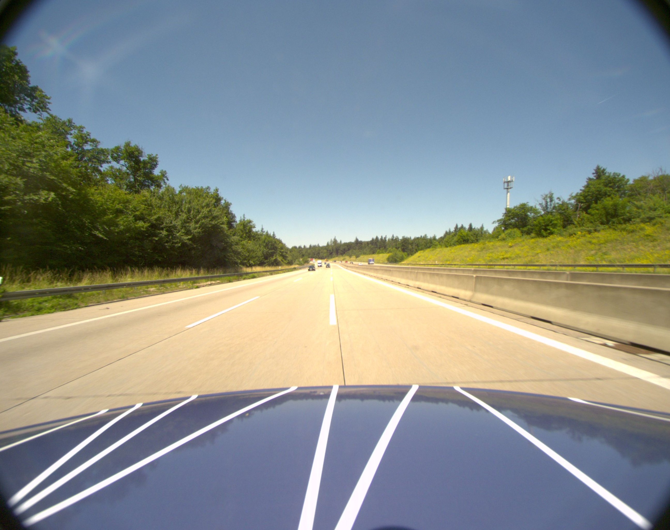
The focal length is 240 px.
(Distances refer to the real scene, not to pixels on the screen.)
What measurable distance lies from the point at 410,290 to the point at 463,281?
452 cm

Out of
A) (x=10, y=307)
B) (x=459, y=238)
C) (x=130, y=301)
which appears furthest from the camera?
(x=459, y=238)

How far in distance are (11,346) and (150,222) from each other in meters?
18.1

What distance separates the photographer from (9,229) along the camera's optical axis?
11383 millimetres

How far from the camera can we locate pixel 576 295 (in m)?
5.12

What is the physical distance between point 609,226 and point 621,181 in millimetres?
39662

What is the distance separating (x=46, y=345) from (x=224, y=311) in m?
4.31

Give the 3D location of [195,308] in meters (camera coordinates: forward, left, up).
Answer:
(9.87, 5.93, -1.70)

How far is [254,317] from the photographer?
7.78 m

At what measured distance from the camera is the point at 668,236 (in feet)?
76.9

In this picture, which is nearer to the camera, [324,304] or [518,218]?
[324,304]

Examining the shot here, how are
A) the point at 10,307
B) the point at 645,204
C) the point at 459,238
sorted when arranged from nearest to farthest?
the point at 10,307 < the point at 645,204 < the point at 459,238

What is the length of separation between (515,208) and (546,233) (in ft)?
103

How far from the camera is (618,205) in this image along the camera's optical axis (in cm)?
3126

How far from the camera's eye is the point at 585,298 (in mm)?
4919

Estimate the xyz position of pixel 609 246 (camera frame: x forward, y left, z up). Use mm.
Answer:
(27749, -32276, 2493)

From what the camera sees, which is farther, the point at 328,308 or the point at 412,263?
the point at 412,263

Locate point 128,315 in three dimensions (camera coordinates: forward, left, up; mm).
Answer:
(8666, 7652, -1768)

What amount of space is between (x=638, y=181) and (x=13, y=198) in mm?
110822

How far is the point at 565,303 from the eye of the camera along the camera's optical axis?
5.30 metres

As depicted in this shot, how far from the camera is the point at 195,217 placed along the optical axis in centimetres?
2383

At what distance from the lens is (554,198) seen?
192 feet
